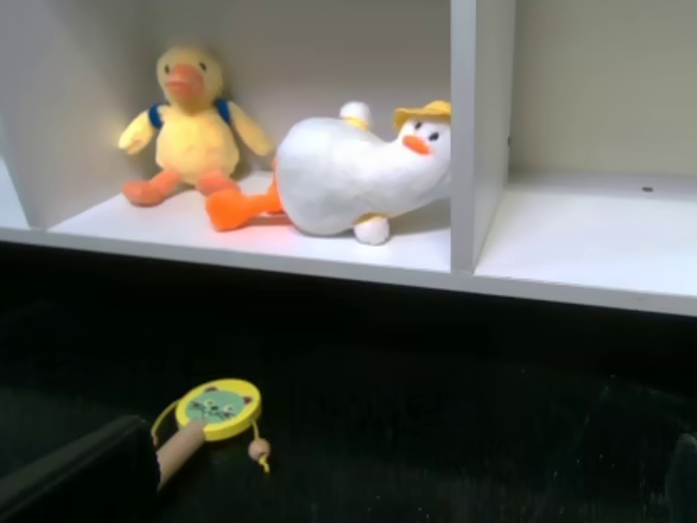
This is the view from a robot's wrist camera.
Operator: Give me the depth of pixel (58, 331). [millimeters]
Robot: 474 mm
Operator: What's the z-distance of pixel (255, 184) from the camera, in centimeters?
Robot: 46.9 cm
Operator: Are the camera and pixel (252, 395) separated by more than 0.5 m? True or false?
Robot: false
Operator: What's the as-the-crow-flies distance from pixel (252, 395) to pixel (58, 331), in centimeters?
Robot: 21.0 cm
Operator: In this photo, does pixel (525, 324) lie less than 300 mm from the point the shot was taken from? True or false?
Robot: false
